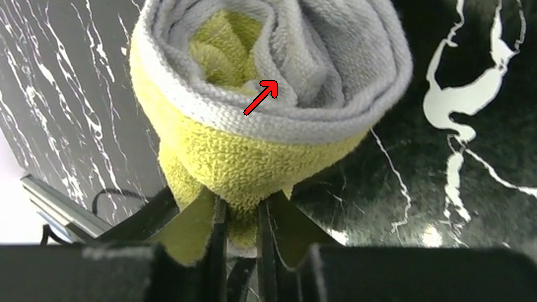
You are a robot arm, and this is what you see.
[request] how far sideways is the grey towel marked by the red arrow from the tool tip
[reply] right 0.3 inches
